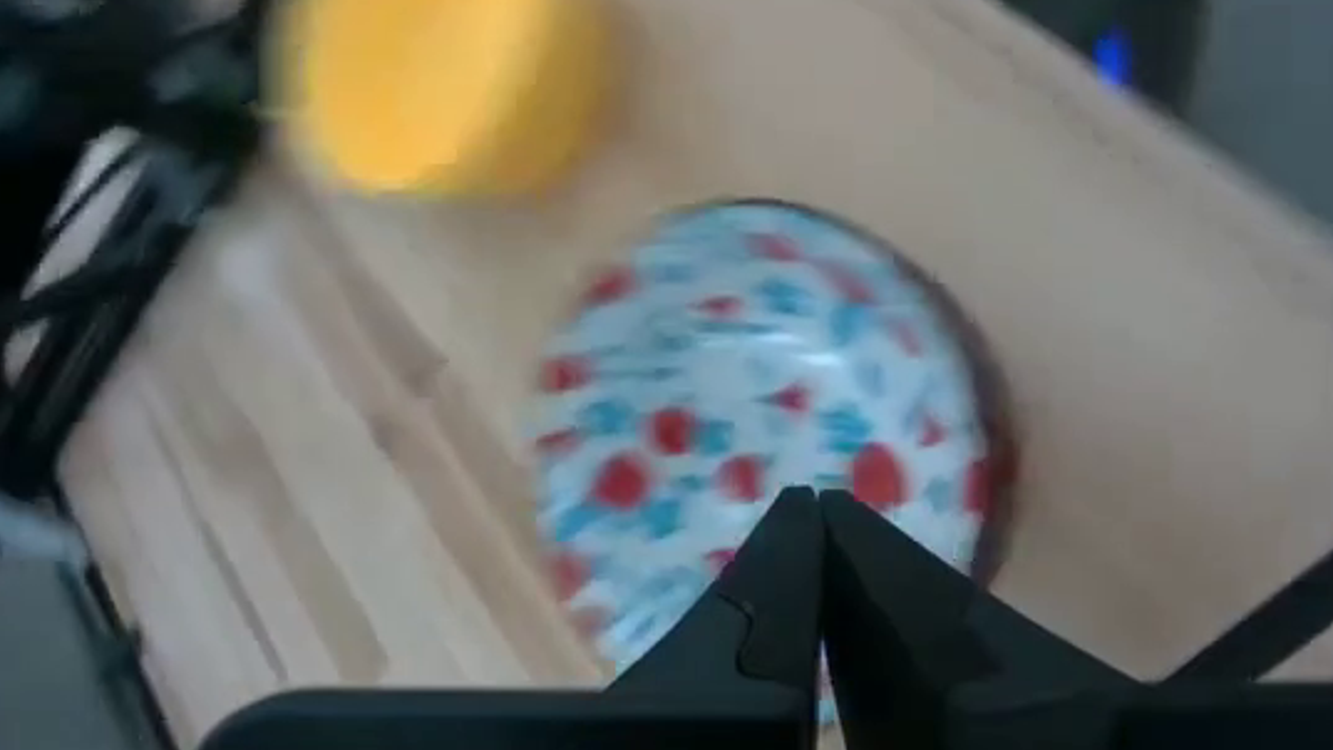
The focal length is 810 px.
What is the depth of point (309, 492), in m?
0.580
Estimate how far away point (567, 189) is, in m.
0.305
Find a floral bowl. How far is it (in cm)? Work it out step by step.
Position in the image: (760, 445)
Opposite edges: (540, 468), (991, 359)
Apparent size = sqrt((991 - 540)**2 + (468 - 359)**2) = 464 px
Actual size ~ 13.4 cm
Depth = focal length * actual size / apparent size = 810 * 13.4 / 464 = 23.4 cm
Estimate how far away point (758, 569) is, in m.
0.079
